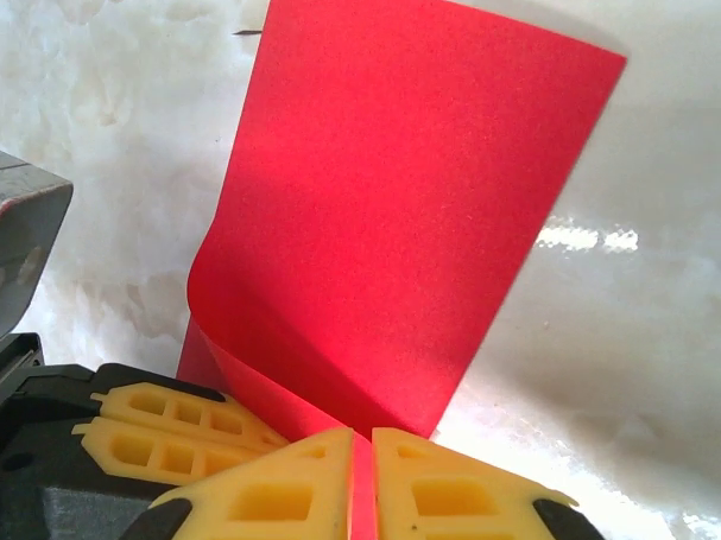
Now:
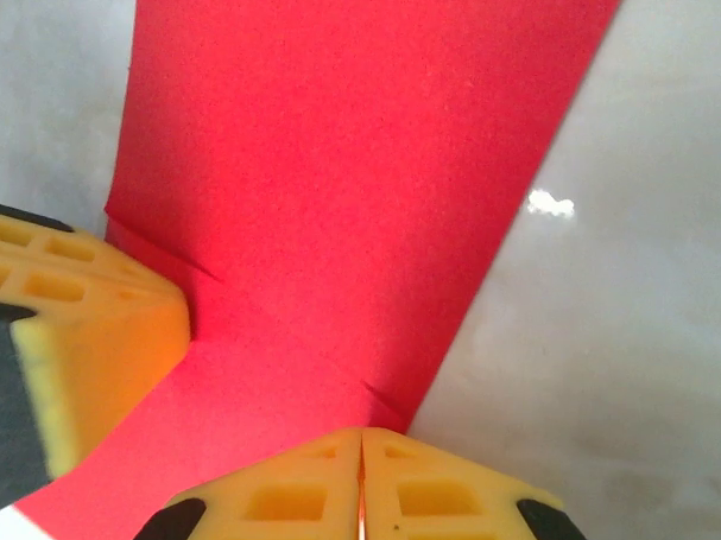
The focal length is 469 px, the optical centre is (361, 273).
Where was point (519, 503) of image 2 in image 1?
on the gripper
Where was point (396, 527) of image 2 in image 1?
on the gripper
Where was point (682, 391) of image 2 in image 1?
[617, 349]
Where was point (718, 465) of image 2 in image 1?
[647, 405]
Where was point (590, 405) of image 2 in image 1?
[554, 366]
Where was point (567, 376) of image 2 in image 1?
[536, 345]
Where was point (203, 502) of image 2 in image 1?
on the gripper
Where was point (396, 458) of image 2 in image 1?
on the gripper
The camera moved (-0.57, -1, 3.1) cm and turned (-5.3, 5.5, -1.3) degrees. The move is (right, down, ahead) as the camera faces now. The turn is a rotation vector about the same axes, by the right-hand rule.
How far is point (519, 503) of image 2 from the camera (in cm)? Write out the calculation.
Same point in image 1: it moves with the camera, so can't triangulate
Depth ≈ 6.2 cm
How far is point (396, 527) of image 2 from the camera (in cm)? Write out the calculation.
Same point in image 1: it moves with the camera, so can't triangulate
Depth ≈ 5.8 cm
